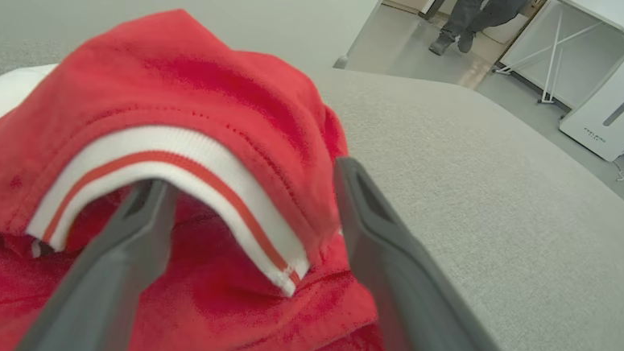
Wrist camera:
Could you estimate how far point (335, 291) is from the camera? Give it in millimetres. About 138 millimetres.
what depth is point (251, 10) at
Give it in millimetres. The depth is 789 millimetres.
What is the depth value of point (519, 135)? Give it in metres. Somewhere near 0.749 metres.
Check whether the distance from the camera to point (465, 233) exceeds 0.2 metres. Yes.
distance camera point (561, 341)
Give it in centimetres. Around 35.1 centimetres.
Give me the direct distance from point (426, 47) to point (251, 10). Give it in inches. Estimated: 98.5 inches.
